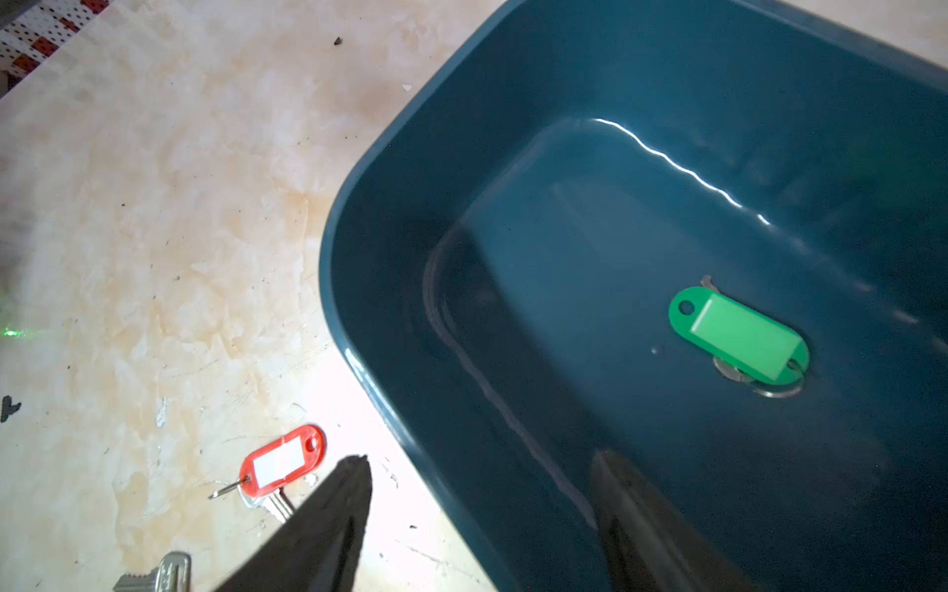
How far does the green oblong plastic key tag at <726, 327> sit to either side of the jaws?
right 0.099 metres

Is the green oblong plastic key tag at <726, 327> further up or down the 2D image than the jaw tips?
up

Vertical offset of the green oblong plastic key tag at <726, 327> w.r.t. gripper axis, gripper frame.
up 0.016 metres

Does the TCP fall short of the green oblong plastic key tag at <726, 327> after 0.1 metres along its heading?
no

